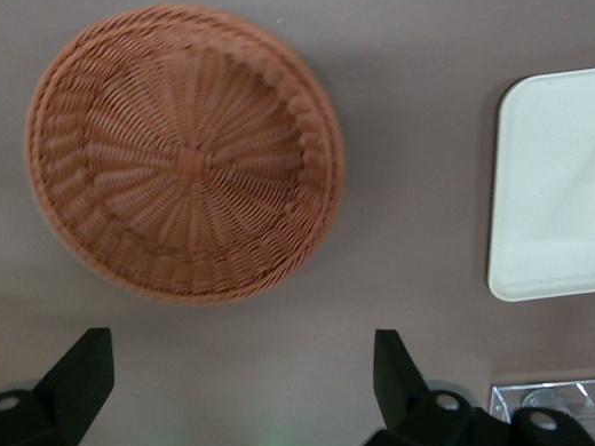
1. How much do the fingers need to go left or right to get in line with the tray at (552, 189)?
Right: 31.0 cm
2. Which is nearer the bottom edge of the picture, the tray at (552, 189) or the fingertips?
The fingertips
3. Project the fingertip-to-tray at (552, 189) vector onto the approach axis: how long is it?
31.9 cm
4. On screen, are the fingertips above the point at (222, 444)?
Yes
